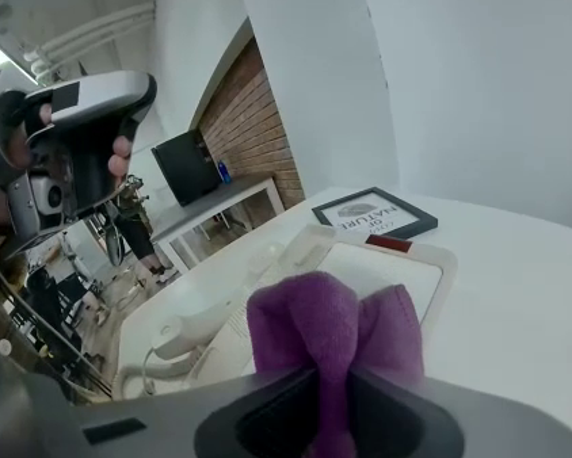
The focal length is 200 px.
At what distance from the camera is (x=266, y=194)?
1587 millimetres

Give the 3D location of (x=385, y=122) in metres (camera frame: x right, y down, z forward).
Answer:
(0.180, -0.211, 0.349)

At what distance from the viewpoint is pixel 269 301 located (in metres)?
0.11

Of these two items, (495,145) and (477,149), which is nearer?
(495,145)

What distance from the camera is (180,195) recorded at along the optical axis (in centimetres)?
160.6

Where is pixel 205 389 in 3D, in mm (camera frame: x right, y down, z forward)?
(-35, 60, 66)

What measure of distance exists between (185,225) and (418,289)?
1248 millimetres

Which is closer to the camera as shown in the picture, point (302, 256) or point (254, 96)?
point (302, 256)

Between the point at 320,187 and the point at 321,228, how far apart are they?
1.493ft

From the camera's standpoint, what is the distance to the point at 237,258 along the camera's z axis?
1.293 feet

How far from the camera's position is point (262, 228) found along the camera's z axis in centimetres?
47.8

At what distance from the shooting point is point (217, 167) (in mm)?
1759

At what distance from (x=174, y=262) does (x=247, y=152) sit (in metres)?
0.92

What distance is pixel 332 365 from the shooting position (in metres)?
0.09

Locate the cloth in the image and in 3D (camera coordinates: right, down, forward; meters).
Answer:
[332, 319], at (0.023, 0.046, 0.095)

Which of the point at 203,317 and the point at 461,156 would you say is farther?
the point at 461,156

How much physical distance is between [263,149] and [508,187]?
1.26m

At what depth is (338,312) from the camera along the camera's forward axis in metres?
0.10
